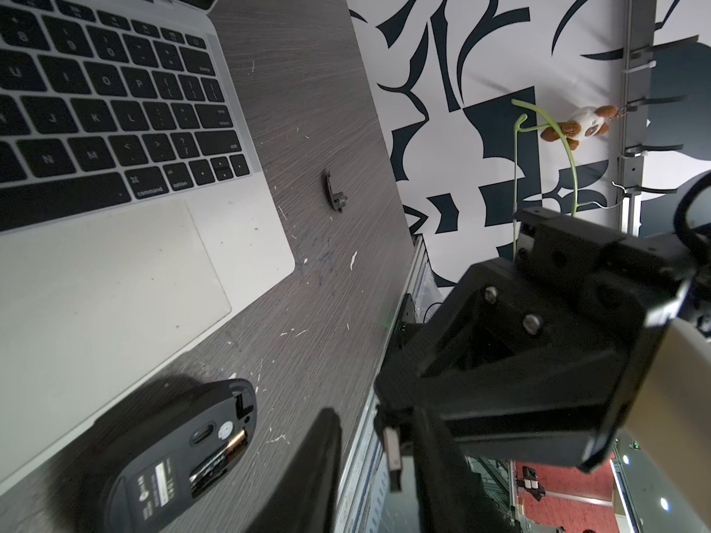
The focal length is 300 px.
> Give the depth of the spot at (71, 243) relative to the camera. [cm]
The camera is 15.9 cm from the spot at (71, 243).
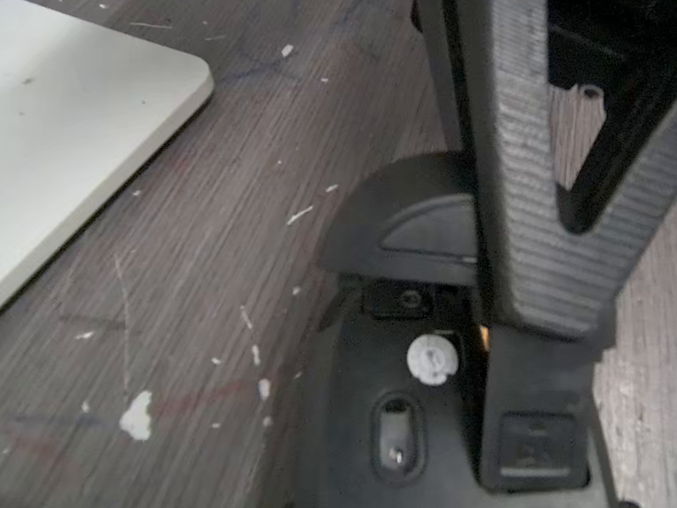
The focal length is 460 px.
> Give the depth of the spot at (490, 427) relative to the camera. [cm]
The camera is 7.2 cm from the spot at (490, 427).
